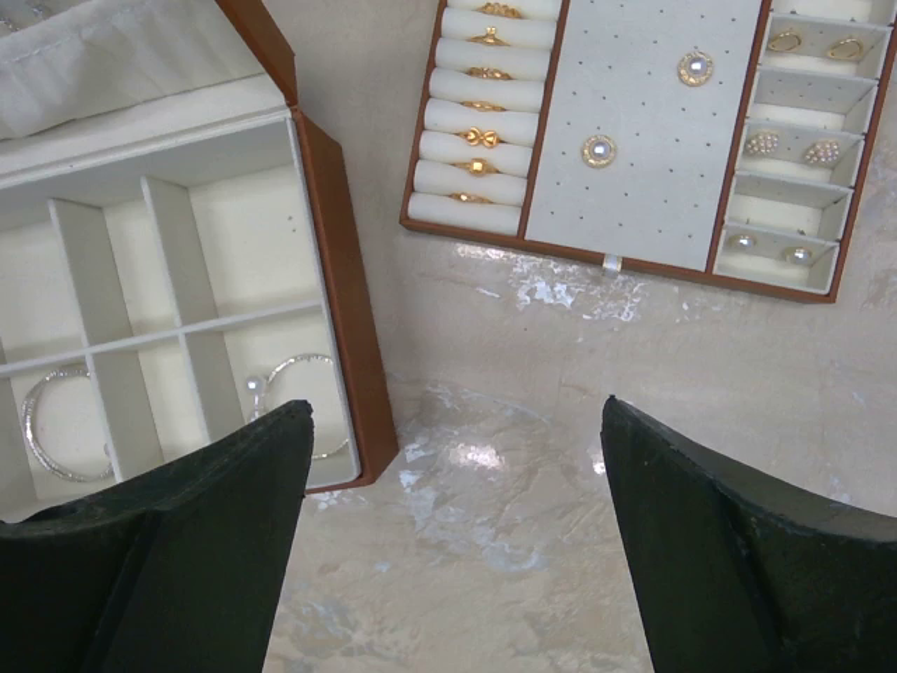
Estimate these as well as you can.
Which side edge, left or right, would the lid at (101, 56) leave the frame through if it took the longest horizontal path out?
=> Right
With one ping from a sonar on the camera, would it pick up the echo off the jewelry at (30, 407) after the one off the lid at (101, 56)?
=> Yes
When laying out callouts, which side of the jewelry at (30, 407), left or right, is farther from the gripper?
=> Left
